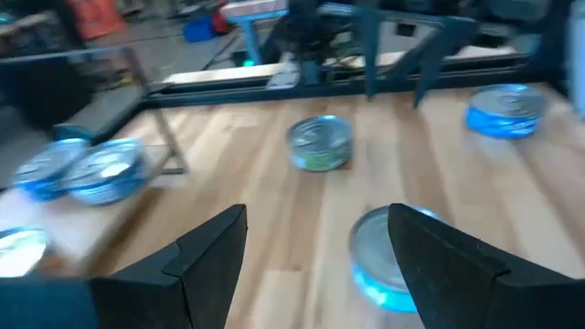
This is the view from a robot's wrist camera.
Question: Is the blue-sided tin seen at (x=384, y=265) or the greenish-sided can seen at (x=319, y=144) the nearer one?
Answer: The blue-sided tin.

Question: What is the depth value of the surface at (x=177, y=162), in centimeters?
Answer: 42.5 centimeters.

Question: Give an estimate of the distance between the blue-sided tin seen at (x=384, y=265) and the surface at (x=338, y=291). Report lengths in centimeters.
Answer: 4.9 centimeters.

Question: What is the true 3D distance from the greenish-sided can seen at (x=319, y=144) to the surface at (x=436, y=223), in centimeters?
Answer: 28.9 centimeters.

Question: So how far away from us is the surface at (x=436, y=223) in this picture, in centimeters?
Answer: 8.7 centimeters.

